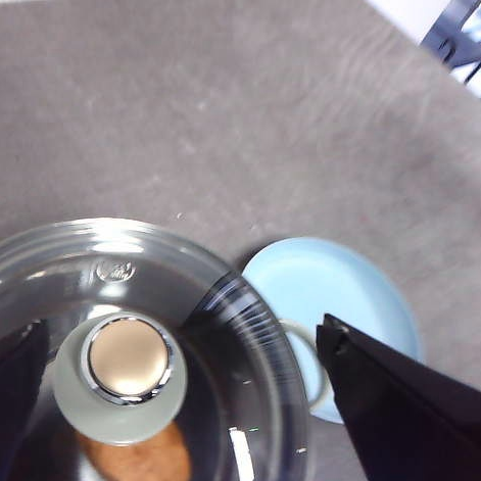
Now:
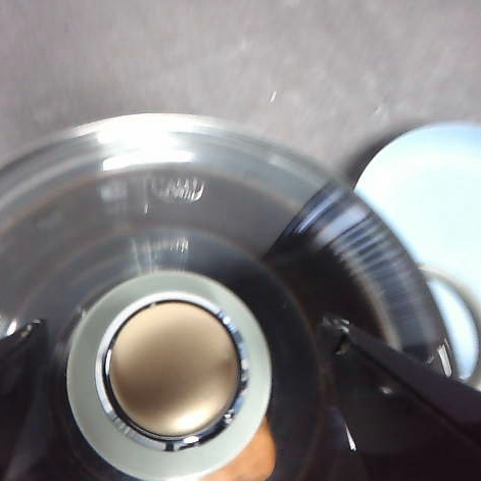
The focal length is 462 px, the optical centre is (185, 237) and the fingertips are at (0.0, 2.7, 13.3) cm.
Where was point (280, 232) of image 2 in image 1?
[193, 308]
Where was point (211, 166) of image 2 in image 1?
[145, 254]
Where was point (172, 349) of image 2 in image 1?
[128, 345]
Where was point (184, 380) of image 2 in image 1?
[135, 363]
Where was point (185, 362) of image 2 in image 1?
[136, 353]
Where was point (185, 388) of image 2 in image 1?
[135, 368]
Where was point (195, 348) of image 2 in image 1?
[142, 346]
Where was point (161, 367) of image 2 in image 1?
[121, 355]
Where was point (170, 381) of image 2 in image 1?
[126, 363]
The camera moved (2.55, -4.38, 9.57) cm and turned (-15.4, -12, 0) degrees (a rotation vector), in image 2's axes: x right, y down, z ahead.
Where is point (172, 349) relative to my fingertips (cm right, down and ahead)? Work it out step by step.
In image 1: (128, 345)
Lens distortion: small
With the camera's turn undone = (128, 345) rotated by (15.4, 12, 0) degrees = (226, 218)
Disparity in y = 218 - 349 = -131 px
Pixels from centre = 218 - 237 = -19 px
Depth = (focal length * move down - pixels from centre * move ahead) / disparity = (462 * (-4.38) - (-19) * 9.57) / (-131) = (-2023.56 - (-181.83)) / (-131) = -1841.73 / (-131) = 14.1 cm
Right of the camera = (x - centre x) * depth / focal length = (172 - 185) * 14.1 / 462 = -0.4 cm
Down from the camera = (y - centre y) * depth / focal length = (349 - 237) * 14.1 / 462 = 3.4 cm
Offset = (right, down, depth) - fingertips = (-0.4, 3.4, 14.1) - (0.0, 2.7, 13.3) = (-0.4, 0.7, 0.8) cm
Between the fingers? yes
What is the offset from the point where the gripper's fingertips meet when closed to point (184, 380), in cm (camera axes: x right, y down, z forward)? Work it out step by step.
In image 1: (135, 363)
Lens distortion: small
With the camera's turn undone = (135, 363) rotated by (15.4, 12, 0) degrees = (233, 235)
Disparity in y = 235 - 380 = -145 px
Pixels from centre = 235 - 237 = -2 px
Depth = (focal length * move down - pixels from centre * move ahead) / disparity = (462 * (-4.38) - (-2) * 9.57) / (-145) = (-2023.56 - (-19.14)) / (-145) = -2004.42 / (-145) = 13.8 cm
Right of the camera = (x - centre x) * depth / focal length = (184 - 185) * 13.8 / 462 = 0.0 cm
Down from the camera = (y - centre y) * depth / focal length = (380 - 237) * 13.8 / 462 = 4.3 cm
Offset = (right, down, depth) - fingertips = (0.0, 4.3, 13.8) - (0.0, 2.7, 13.3) = (0.0, 1.6, 0.5) cm
Between the fingers? maybe
